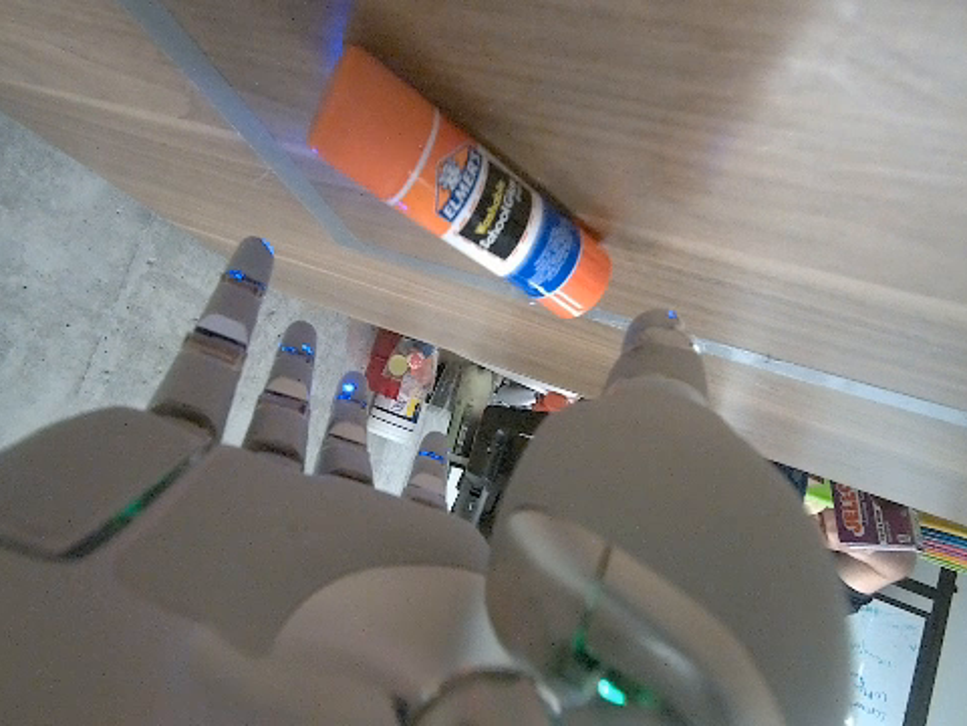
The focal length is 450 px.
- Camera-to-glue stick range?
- About 4.6 in
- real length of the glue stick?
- About 4.1 in
